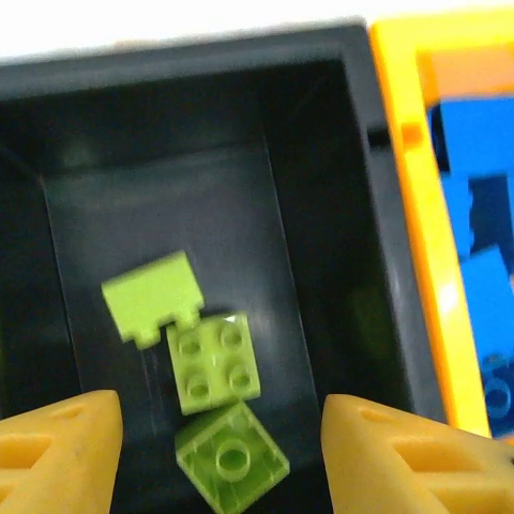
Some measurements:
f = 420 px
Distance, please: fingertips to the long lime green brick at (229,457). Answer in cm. 7.7
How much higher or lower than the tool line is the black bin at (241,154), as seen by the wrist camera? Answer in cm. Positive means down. -3.2
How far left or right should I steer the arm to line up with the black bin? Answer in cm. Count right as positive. 0.8
